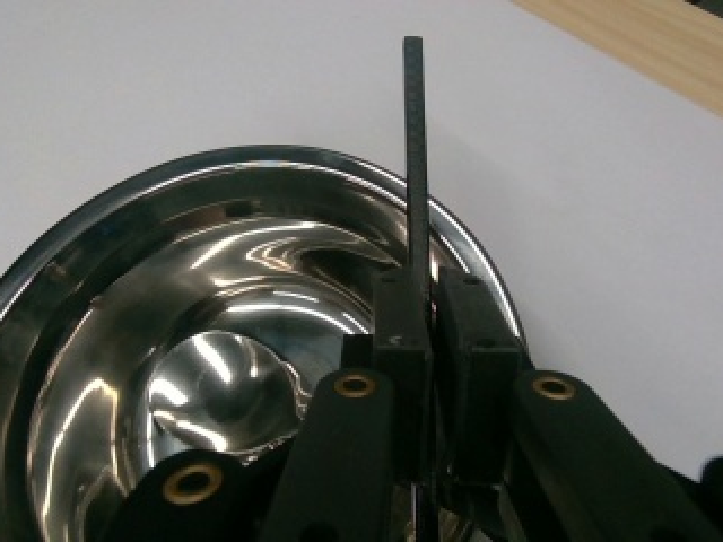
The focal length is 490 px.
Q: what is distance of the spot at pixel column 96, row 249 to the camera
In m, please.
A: The spot at pixel column 96, row 249 sits about 0.141 m away.
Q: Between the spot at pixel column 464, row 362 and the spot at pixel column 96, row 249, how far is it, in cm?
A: They're about 11.5 cm apart.
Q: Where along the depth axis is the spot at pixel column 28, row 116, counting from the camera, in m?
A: It's about 0.232 m away.
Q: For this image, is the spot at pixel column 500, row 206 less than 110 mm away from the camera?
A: No
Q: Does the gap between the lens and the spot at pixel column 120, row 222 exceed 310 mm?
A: No
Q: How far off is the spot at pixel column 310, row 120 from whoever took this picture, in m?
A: Depth: 0.221 m.
